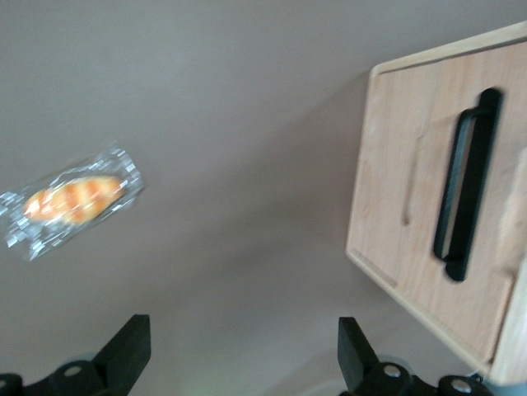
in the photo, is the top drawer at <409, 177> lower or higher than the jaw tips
In the photo, the top drawer at <409, 177> appears higher than the jaw tips.
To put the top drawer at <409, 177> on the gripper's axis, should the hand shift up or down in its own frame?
In gripper coordinates, pointing straight at the top drawer at <409, 177> requires the gripper to move up.
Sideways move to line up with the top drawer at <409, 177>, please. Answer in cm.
In the left-right direction, the top drawer at <409, 177> is displaced from the claw by 21.1cm right.
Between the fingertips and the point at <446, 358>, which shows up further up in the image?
In the image, the fingertips appear further up.
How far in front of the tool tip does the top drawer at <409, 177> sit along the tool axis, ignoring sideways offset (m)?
Counting only the direction the gripper points, the top drawer at <409, 177> is ahead of the jaw tips by 0.281m.
